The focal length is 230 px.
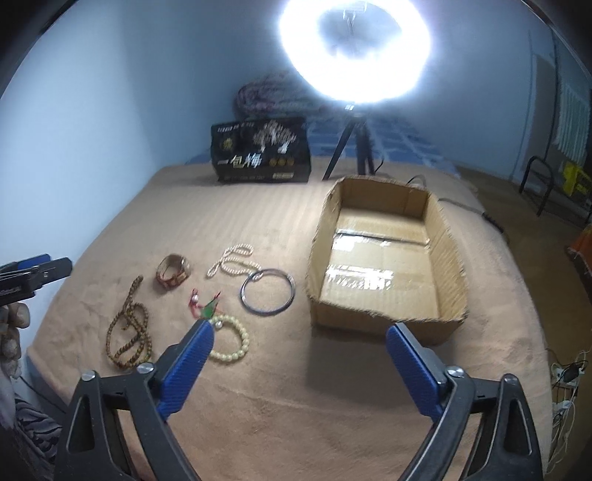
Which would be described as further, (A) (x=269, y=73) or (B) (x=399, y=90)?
(A) (x=269, y=73)

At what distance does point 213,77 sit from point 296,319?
1.141 m

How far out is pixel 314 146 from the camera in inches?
28.82

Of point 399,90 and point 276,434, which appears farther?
point 399,90

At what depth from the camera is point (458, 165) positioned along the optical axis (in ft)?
4.608

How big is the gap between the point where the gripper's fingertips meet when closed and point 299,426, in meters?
0.133

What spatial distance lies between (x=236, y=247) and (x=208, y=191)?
0.803 feet

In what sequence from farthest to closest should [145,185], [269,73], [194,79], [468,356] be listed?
[269,73]
[194,79]
[145,185]
[468,356]

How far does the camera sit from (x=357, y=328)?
8.39 inches

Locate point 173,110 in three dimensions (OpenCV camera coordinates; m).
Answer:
(-0.467, -0.554, 0.634)

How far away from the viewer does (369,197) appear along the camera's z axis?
0.381 metres

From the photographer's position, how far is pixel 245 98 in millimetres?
968

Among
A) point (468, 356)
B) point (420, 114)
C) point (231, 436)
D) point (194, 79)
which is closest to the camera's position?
point (231, 436)

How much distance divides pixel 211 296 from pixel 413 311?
0.856 feet

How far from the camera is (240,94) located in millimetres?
951

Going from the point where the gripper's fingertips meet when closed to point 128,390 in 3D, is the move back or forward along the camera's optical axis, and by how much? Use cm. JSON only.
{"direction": "back", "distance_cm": 7.9}

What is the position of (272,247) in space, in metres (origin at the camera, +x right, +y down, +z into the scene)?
(-0.039, -0.015, 0.352)

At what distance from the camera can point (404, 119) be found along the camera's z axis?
115.9cm

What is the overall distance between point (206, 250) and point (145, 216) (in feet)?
0.864

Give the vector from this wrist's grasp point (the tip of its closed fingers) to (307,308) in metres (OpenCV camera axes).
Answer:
(0.011, 0.025, 0.141)

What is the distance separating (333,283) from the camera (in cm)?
28.6

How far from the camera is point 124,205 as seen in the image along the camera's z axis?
1.770ft

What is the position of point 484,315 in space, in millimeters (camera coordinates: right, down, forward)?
(257, 80, 226)

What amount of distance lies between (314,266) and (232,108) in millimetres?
1187

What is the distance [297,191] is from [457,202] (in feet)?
1.230

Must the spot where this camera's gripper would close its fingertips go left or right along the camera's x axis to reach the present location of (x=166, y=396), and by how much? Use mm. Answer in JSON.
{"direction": "left", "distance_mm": 45}

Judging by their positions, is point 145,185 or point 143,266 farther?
point 145,185
